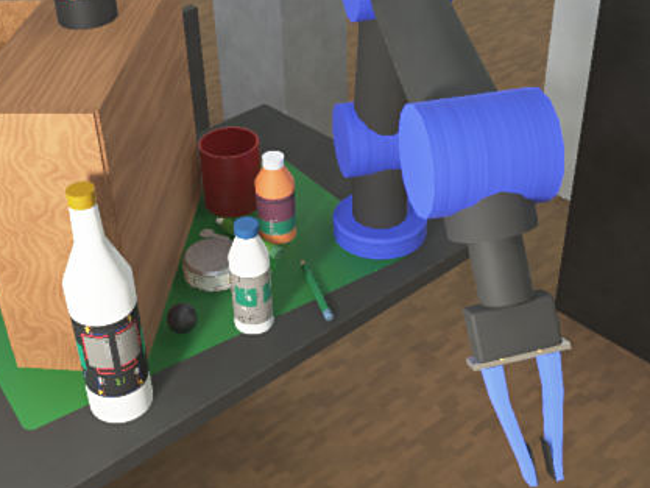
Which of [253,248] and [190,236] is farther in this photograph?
[190,236]

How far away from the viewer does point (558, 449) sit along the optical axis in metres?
0.865

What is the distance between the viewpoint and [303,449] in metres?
2.242

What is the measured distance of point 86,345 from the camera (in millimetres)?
1004

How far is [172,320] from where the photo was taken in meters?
1.169

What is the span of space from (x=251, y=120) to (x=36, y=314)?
666 millimetres

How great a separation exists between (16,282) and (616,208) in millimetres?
1652

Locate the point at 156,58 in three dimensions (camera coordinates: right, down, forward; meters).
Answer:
(-0.212, -0.234, 1.148)

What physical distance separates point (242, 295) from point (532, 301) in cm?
42.7

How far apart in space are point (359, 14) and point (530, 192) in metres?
0.361

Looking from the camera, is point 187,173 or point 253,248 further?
point 187,173

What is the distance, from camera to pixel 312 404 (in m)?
2.358

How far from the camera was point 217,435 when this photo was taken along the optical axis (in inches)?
89.61

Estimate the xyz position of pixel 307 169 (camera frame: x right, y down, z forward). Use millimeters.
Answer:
(-28, -121, 1507)

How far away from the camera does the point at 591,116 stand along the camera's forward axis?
7.406 feet

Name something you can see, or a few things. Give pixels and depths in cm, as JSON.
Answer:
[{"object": "can", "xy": [208, 265], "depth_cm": 124.9}, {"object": "mug", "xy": [229, 173], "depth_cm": 135.4}, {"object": "ball", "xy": [181, 318], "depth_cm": 116.7}, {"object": "bottle", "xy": [275, 200], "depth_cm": 129.9}]

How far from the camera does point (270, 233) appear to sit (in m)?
1.335
